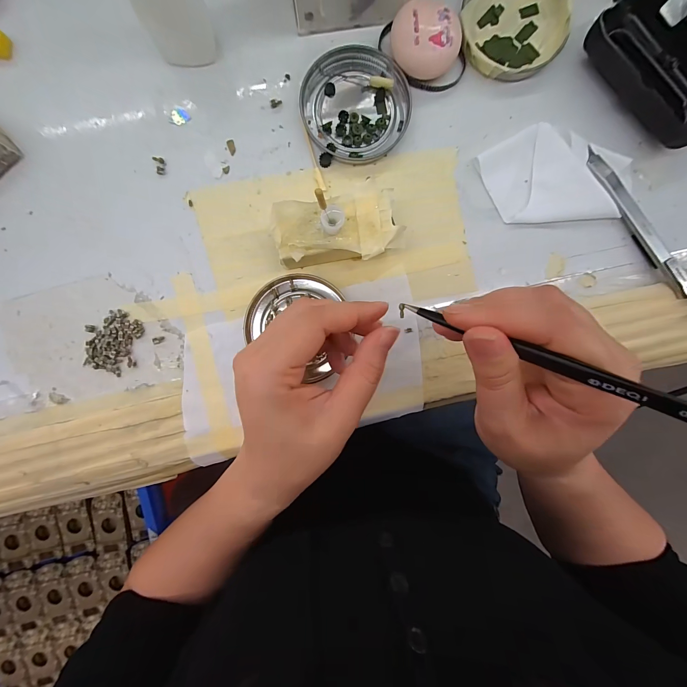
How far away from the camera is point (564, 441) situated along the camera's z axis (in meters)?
0.139

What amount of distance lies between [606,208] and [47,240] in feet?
1.372

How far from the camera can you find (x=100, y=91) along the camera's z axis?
223 millimetres

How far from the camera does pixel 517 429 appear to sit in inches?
5.66

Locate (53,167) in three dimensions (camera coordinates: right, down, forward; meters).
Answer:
(-0.211, -0.128, 0.223)

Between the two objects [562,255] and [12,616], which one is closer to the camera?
[562,255]

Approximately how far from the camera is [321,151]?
22.9 centimetres

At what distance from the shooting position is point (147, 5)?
0.191m

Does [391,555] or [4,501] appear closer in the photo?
[391,555]

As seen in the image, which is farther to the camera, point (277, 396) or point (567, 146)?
point (567, 146)

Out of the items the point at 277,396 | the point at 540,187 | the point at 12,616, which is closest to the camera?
the point at 277,396

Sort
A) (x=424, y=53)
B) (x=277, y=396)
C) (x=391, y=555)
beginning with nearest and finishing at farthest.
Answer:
(x=277, y=396) → (x=391, y=555) → (x=424, y=53)

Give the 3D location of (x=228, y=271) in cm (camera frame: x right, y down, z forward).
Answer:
(-8.8, -5.4, 23.3)

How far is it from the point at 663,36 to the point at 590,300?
19.1 centimetres

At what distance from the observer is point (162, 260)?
0.231 meters

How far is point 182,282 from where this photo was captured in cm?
23.3

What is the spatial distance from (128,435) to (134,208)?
0.554ft

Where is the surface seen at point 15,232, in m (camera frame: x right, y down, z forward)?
(-0.243, -0.082, 0.227)

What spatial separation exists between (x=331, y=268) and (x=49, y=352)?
0.222 metres

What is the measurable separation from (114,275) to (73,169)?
0.079 meters

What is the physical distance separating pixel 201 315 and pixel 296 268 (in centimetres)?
8.1

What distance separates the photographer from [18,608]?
0.505 m

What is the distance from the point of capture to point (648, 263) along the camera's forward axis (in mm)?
238
